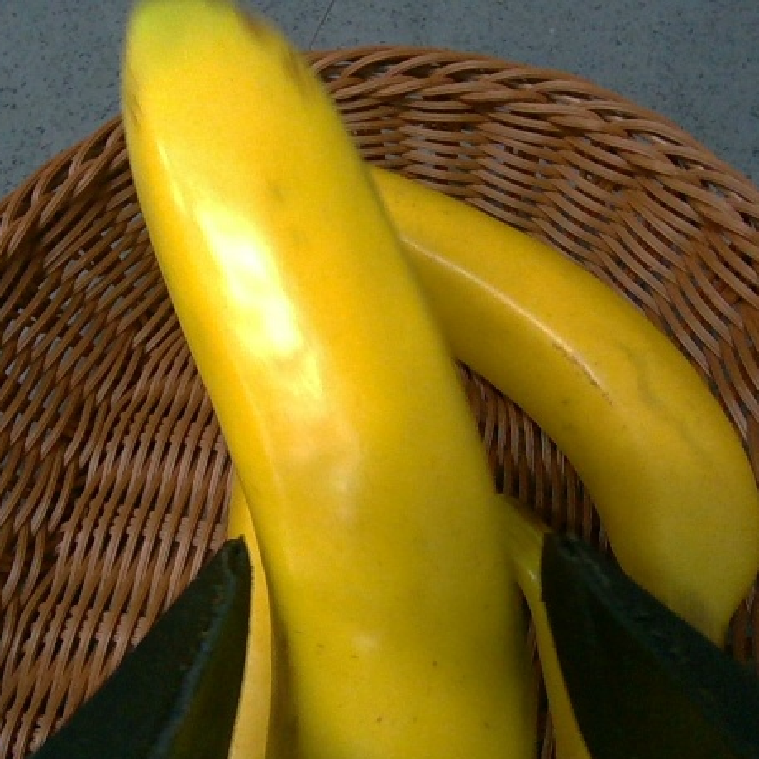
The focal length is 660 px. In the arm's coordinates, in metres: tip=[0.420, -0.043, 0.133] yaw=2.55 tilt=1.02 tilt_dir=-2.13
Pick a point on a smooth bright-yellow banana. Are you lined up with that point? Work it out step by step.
Smooth bright-yellow banana: pixel (319, 465)
Where the gripper would land, going straight down: (371, 552)
Gap right in the picture ≈ -0.008 m
Gap up in the picture ≈ 0.008 m
Picture right, in the arm's axes = (cos(yaw), sin(yaw)) = (cos(2.55), sin(2.55)) = (-0.830, 0.558)
Picture up, in the arm's axes = (-sin(yaw), cos(yaw)) = (-0.558, -0.830)
Move = gap right × picture right + gap up × picture up = -0.008 × (-0.830, 0.558) + 0.008 × (-0.558, -0.830) = (0.002, -0.011) m
New position = tip + move = (0.420, -0.043) + (0.002, -0.011) = (0.422, -0.054) m
Distance to move = √(0.002² + (-0.011)²) = 0.011 m
Lined up (within 0.02 m)? 0.011 < 0.02, so yes
